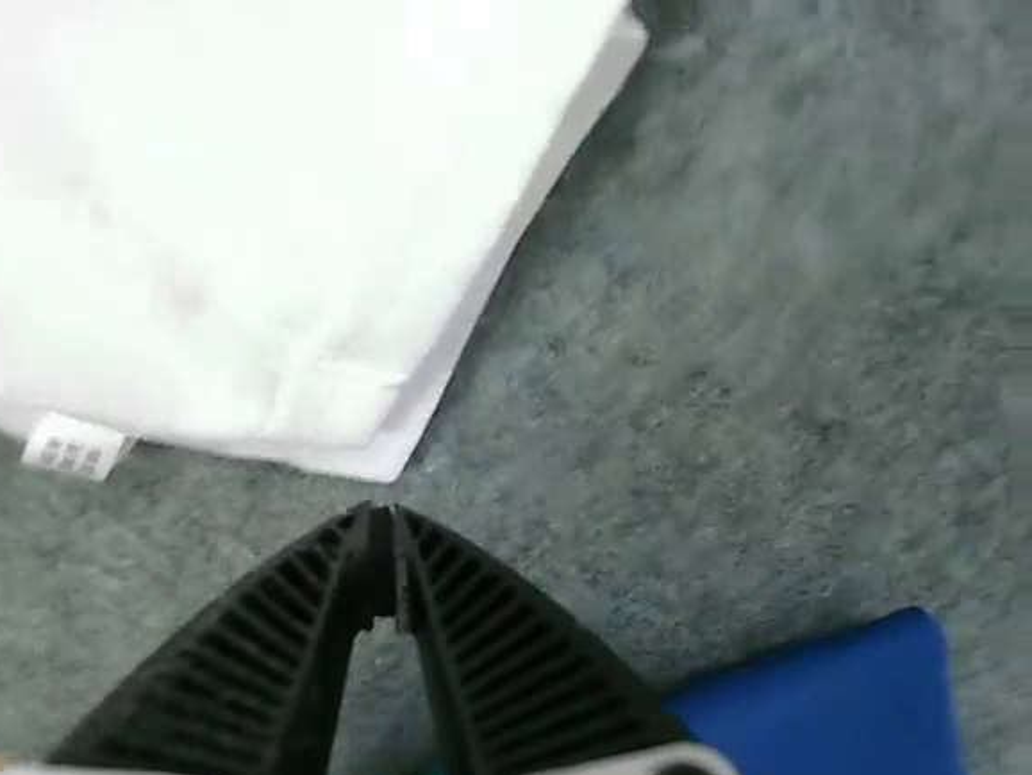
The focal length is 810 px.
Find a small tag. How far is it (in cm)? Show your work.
Pixel: (65, 445)
Endpoints: (29, 436), (116, 460)
Apparent span = √((116 − 29)² + (460 − 436)²) = 90 px
Actual span ≈ 1.6 cm
Distance from the camera = focal length × actual span / apparent span = 810 × 1.6 / 90 = 14.4 cm
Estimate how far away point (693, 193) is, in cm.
14.8
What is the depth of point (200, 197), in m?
0.141
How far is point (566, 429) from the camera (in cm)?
16.5
